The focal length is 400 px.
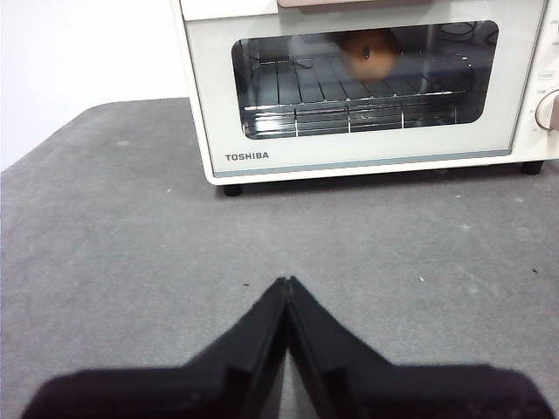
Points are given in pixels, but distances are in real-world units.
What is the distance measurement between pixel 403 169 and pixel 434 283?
0.435 ft

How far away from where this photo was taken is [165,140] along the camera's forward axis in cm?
59.0

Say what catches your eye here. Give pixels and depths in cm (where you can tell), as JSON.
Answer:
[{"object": "cream-white oven", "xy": [366, 162], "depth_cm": 39.0}, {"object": "orange-brown potato", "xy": [366, 52]}]

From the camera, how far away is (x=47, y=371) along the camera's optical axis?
0.851ft

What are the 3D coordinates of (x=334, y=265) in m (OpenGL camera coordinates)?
(0.039, -0.045, -0.322)

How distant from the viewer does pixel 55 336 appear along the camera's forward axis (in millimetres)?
284

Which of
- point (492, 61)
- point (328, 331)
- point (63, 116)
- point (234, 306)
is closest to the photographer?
point (328, 331)

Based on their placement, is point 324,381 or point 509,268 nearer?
point 324,381

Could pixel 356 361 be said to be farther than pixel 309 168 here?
No

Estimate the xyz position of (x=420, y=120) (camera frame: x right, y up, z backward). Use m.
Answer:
(0.126, 0.084, -0.373)

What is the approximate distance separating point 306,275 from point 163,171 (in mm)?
270

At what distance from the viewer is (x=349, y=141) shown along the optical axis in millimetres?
382

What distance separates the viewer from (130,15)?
70.2 cm

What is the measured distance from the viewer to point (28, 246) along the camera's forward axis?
38.4 centimetres

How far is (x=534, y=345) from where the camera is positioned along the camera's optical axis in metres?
0.24

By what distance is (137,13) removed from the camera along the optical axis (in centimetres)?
70.1

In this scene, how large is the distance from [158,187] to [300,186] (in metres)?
0.17

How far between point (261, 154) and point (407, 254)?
0.538 feet
